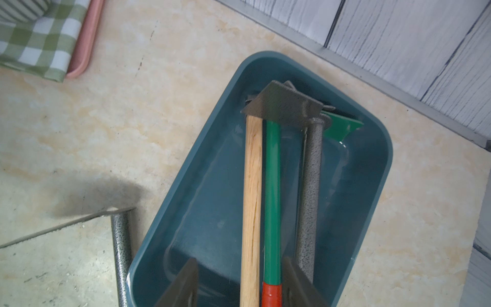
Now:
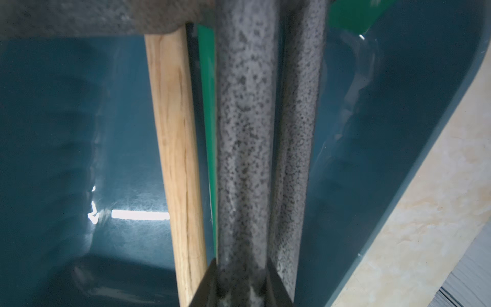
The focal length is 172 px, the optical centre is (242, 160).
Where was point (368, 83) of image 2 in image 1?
[347, 164]
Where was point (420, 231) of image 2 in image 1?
[407, 281]
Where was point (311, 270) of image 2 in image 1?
[321, 280]
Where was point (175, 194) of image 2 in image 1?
[250, 202]
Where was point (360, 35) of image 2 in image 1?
[340, 142]
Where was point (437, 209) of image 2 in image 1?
[415, 261]
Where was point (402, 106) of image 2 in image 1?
[363, 176]
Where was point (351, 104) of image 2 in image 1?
[338, 174]
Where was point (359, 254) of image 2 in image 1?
[350, 258]
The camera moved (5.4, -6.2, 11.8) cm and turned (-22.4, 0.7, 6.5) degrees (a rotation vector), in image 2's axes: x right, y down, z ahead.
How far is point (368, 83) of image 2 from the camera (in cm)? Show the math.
In image 1: (347, 164)
Lens distortion: small
With the camera's turn undone = (347, 164) rotated by (22.4, -0.7, -6.5) degrees = (349, 81)
Parallax in x = 349 − 368 = -19 px
Pixels from centre = 349 − 242 = 107 px
Depth = (focal length × move right − pixels from centre × move ahead) / parallax = (172 × 5.4 − 107 × 11.8) / (-19) = (928.8 − 1262.6) / (-19) = -333.8 / (-19) = 17.6 cm
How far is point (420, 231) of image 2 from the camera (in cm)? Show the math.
In image 1: (407, 281)
Lens distortion: small, but non-square pixels can throw off triangulation
Depth ≈ 25.5 cm
